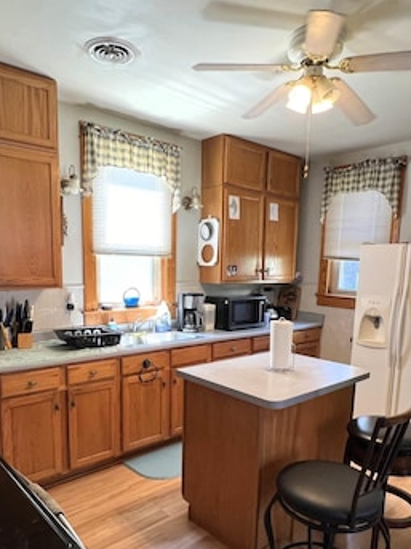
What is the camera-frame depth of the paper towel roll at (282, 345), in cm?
225.6
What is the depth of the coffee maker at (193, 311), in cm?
369.5
